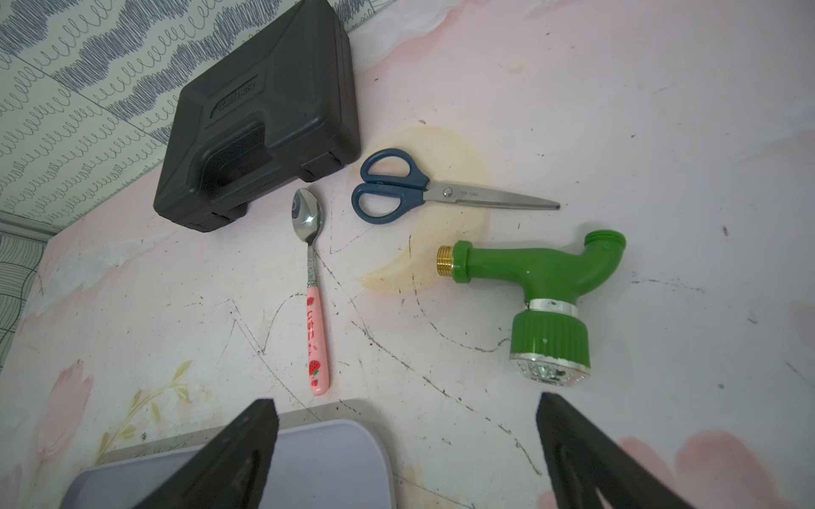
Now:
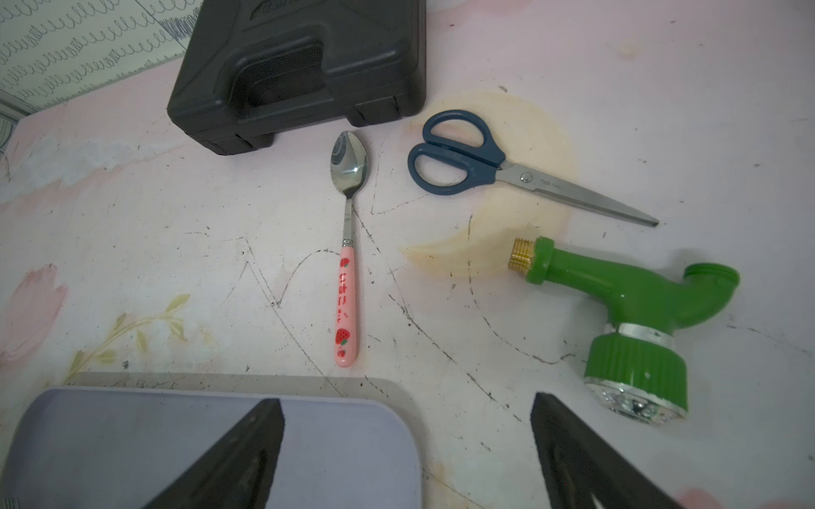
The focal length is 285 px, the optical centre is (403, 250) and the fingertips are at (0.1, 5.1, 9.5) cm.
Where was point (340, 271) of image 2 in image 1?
[307, 310]
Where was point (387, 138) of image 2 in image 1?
[336, 185]
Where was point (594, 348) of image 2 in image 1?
[513, 327]
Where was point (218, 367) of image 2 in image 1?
[219, 420]
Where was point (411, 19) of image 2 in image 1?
[330, 88]
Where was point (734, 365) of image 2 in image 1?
[642, 316]
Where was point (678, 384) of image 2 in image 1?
[575, 343]
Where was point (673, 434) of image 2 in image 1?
[592, 391]
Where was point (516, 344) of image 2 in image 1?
[460, 340]
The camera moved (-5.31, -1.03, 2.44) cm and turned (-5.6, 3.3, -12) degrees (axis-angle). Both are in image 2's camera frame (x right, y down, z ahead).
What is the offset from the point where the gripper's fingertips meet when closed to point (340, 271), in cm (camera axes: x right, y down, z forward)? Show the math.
Match in image 1: (307, 310)
Lens distortion: small
Without the rotation = (307, 310) rotated by (5.6, -3.3, 12) degrees = (282, 260)
Disparity in x = 282 - 340 = -58 px
Pixels from centre = 282 - 403 = -121 px
Depth = (focal length × move right - pixels from centre × move ahead) / disparity = (285 × (-5.31) - (-121) × 2.44) / (-58) = (-1513.35 - (-295.24)) / (-58) = -1218.11 / (-58) = 21.0 cm
Right of the camera = (x - centre x) × depth / focal length = (340 - 403) × 21.0 / 285 = -4.6 cm
Down from the camera = (y - centre y) × depth / focal length = (271 - 250) × 21.0 / 285 = 1.5 cm
Offset = (right, down, depth) - fingertips = (-4.6, 1.5, 21.0) - (0.1, 5.1, 9.5) = (-4.7, -3.6, 11.5) cm
Between the fingers? no
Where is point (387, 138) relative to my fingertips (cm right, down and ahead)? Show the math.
Match in image 1: (336, 185)
Lens distortion: small
Without the rotation = (336, 185) rotated by (5.6, -3.3, 12) degrees = (335, 139)
Disparity in x = 335 - 387 = -52 px
Pixels from centre = 335 - 403 = -68 px
Depth = (focal length × move right - pixels from centre × move ahead) / disparity = (285 × (-5.31) - (-68) × 2.44) / (-52) = (-1513.35 - (-165.92)) / (-52) = -1347.43 / (-52) = 25.9 cm
Right of the camera ≈ -1.4 cm
Down from the camera ≈ -9.5 cm
Offset = (right, down, depth) - fingertips = (-1.4, -9.5, 25.9) - (0.1, 5.1, 9.5) = (-1.5, -14.6, 16.4) cm
Between the fingers? no
